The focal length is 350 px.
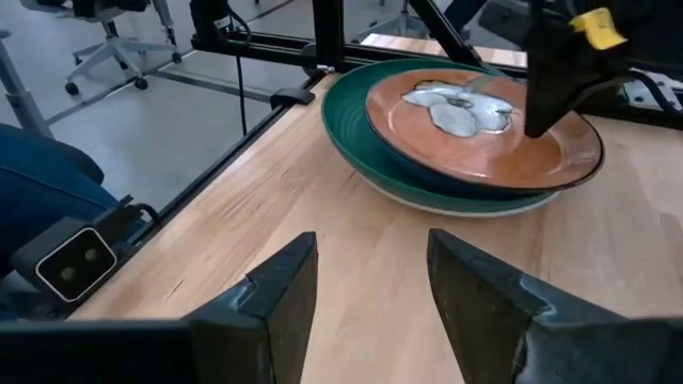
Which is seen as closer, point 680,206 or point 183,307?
point 183,307

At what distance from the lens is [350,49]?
542 millimetres

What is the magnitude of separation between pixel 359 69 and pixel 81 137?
1893mm

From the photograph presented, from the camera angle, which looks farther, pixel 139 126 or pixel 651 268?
pixel 139 126

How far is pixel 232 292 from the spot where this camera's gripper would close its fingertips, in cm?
5.2

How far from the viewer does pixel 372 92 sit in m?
0.345

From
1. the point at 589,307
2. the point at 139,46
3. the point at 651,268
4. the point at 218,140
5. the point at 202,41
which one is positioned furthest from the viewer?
the point at 139,46

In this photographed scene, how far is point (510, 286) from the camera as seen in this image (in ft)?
0.223

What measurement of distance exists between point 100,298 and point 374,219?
226 millimetres

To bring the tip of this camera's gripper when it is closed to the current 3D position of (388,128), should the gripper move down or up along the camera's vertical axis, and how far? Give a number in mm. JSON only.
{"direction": "up", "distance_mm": 78}

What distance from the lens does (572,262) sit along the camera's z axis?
271mm

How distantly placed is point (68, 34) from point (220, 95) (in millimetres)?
1529

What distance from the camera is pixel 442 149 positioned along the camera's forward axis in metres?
0.310

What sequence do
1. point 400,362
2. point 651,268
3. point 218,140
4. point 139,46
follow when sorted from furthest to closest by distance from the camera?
1. point 139,46
2. point 218,140
3. point 651,268
4. point 400,362

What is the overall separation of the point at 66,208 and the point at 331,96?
583 mm

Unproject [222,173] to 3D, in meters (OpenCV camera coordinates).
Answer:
(-0.126, -0.020, 0.367)

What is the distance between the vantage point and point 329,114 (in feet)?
1.121

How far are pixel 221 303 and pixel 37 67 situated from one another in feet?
9.886

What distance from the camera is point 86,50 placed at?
7.698ft

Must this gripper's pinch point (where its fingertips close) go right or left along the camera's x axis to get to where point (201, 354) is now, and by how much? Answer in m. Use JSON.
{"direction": "left", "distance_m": 0.026}

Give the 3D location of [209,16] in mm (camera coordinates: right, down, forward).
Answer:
(-221, -297, 580)

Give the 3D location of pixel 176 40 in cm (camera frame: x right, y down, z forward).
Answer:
(-116.5, -108.1, 243.8)

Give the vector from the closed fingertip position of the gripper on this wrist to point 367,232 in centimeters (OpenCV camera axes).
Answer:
(1.3, 1.6, 19.2)

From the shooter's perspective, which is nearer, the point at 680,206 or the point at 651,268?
the point at 651,268

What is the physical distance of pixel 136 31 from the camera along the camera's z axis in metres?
2.489

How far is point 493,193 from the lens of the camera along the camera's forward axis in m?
0.264

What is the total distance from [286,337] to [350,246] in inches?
8.73
